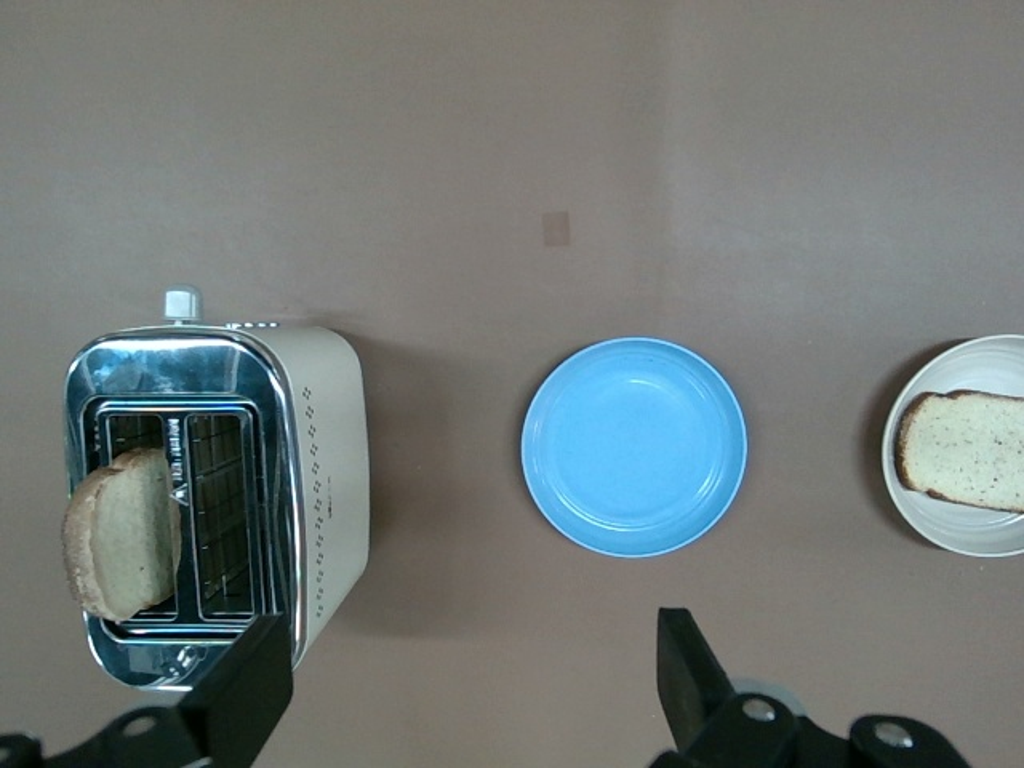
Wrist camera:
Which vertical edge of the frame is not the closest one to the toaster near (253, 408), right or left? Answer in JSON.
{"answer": "right"}
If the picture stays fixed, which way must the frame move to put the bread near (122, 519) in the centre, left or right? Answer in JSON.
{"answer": "left"}
